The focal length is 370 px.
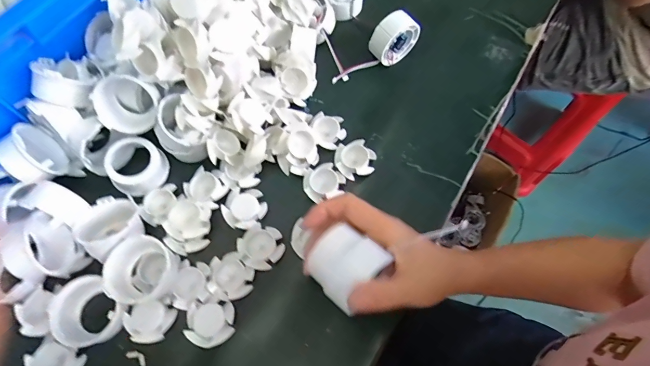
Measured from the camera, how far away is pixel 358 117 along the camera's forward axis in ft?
1.882

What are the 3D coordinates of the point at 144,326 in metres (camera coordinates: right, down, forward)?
(-0.152, 0.121, 0.310)

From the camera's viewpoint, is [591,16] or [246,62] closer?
[246,62]

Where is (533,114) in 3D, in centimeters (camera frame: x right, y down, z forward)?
(79.9, -26.4, 141.1)

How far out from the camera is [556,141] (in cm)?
101.5

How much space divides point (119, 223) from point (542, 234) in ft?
5.105

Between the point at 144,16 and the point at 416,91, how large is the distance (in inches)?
13.04

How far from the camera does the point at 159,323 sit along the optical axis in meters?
0.309

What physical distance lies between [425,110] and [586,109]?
663 mm

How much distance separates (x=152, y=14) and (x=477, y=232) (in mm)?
869

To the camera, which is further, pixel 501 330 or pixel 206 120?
pixel 501 330

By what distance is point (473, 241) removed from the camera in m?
0.938

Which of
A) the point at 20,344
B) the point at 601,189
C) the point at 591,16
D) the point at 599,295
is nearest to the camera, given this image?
the point at 20,344

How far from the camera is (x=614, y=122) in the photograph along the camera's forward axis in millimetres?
1182

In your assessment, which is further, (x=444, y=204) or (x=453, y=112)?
(x=453, y=112)

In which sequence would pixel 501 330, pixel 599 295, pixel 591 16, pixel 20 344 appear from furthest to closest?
pixel 591 16
pixel 501 330
pixel 599 295
pixel 20 344

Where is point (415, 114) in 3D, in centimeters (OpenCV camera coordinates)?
(13.0, -9.8, 52.9)

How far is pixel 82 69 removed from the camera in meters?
0.346

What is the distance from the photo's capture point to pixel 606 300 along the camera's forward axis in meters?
0.348

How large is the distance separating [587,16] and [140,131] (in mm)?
820

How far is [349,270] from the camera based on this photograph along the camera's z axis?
0.899 feet

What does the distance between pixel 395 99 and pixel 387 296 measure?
33.8cm

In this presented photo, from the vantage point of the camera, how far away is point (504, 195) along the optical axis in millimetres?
896
